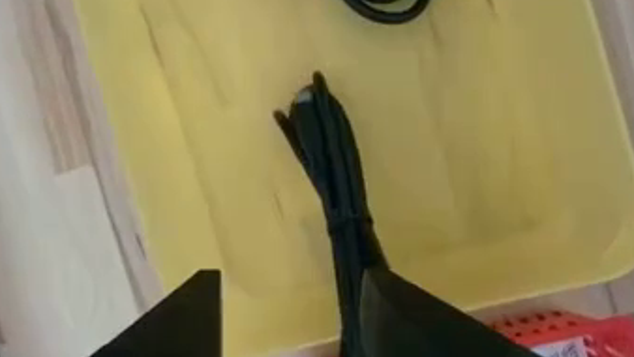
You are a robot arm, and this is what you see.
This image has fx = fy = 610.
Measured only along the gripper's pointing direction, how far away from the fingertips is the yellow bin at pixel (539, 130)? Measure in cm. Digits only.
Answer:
17.5
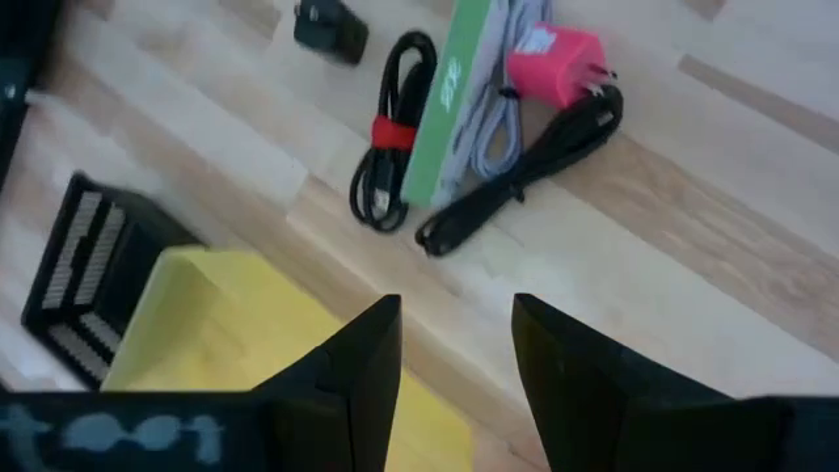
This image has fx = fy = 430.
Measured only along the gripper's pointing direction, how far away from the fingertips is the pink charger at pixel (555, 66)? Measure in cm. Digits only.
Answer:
14.0
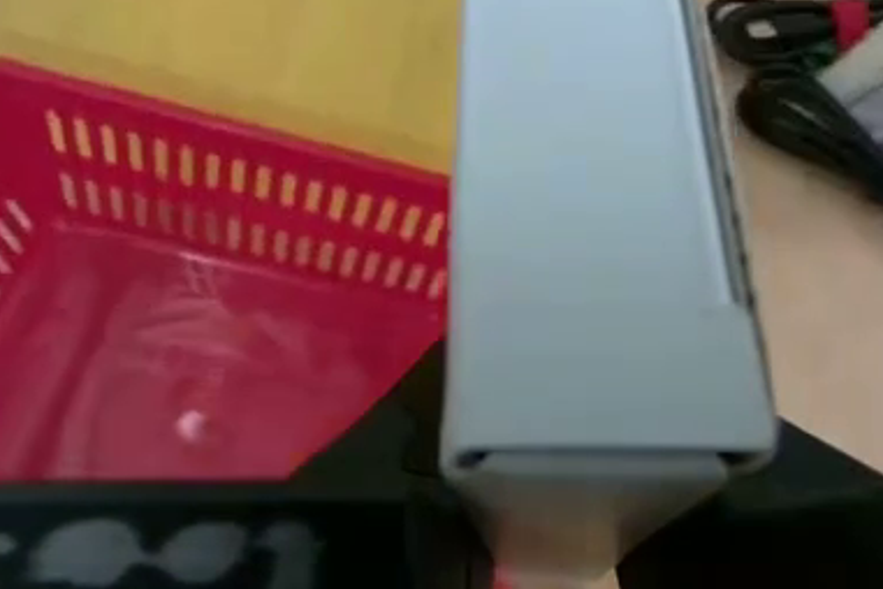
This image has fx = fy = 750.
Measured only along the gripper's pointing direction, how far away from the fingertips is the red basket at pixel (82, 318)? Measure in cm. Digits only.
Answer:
9.4
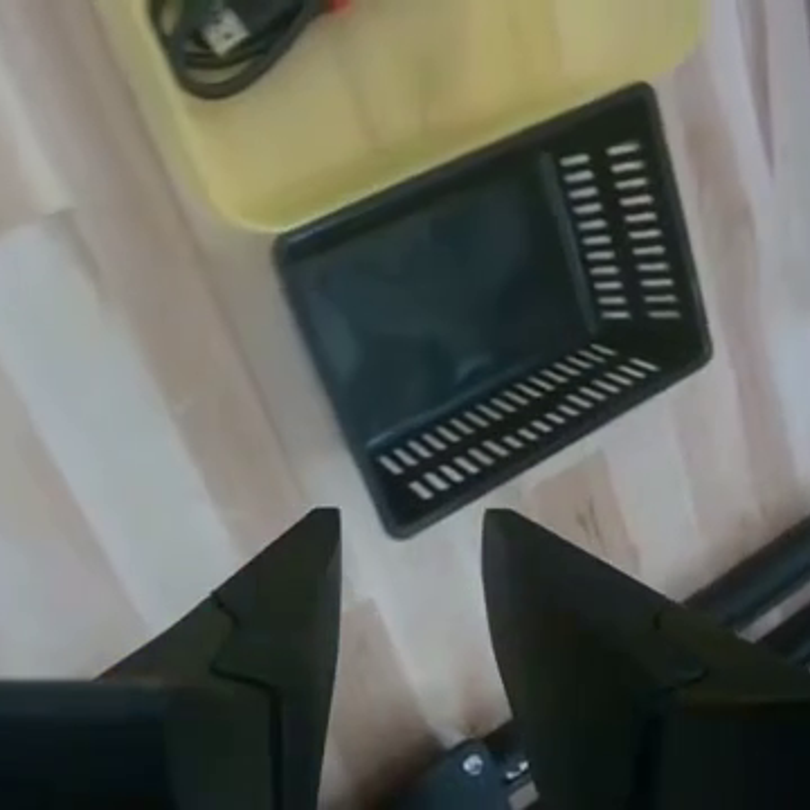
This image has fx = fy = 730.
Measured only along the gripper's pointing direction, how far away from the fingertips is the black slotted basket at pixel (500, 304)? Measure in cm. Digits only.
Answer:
21.4
